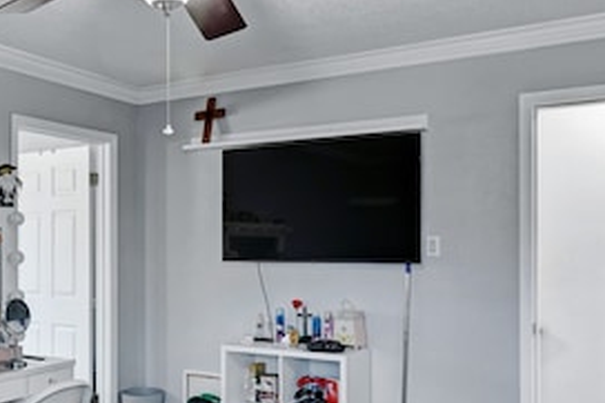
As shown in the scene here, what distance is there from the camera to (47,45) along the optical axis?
3748mm

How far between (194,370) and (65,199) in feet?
4.60

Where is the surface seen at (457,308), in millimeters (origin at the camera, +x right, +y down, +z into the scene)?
(781, 566, 4031)

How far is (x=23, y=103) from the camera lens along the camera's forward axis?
395 centimetres

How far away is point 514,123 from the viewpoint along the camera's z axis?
13.1 ft

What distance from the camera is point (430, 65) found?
4.17 m

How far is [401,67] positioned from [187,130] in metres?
1.39

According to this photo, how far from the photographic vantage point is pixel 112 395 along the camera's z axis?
4.51 meters

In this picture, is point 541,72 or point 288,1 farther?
point 541,72

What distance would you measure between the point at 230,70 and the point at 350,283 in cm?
144

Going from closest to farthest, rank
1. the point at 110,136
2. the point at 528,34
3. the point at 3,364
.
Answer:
the point at 3,364, the point at 528,34, the point at 110,136

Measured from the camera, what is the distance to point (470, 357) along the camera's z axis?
3.98 meters

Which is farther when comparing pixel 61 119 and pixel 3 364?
pixel 61 119

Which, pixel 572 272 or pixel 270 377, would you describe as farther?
pixel 572 272

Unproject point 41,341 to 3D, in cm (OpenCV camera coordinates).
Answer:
(-176, 94, 474)

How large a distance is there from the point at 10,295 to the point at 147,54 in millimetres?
1488

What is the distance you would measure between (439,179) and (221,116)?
138 cm

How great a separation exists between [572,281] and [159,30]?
308 cm

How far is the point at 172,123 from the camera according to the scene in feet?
15.8

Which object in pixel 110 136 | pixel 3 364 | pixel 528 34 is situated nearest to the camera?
pixel 3 364

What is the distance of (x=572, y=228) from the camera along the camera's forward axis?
5.06m

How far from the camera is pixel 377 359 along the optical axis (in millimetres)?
4188

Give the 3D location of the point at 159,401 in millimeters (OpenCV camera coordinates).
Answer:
(-923, 1291, 4611)
